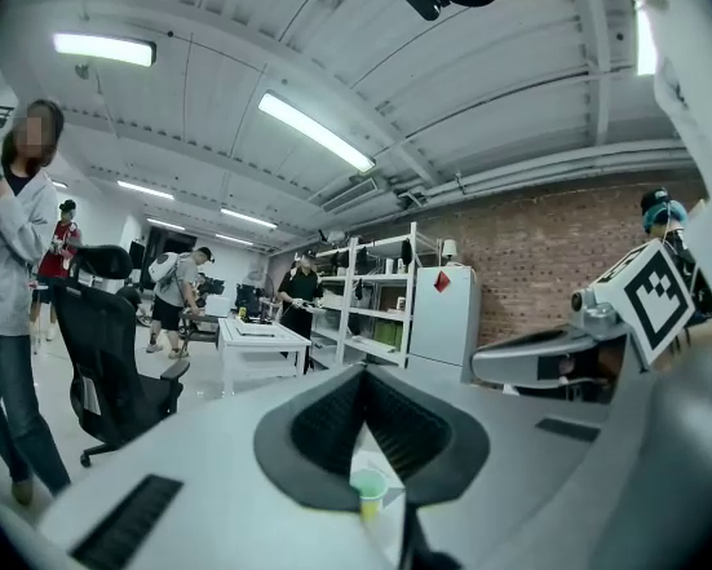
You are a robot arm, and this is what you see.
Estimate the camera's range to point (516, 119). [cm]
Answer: 112.1 centimeters or so.
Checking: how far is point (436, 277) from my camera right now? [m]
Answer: About 1.700 meters from the camera.
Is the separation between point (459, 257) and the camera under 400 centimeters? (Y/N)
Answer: Y
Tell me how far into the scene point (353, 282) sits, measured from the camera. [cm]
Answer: The depth is 255.5 centimeters.
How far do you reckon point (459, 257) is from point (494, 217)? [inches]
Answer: Approximately 24.5 inches.
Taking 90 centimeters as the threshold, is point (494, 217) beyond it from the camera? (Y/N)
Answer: Y
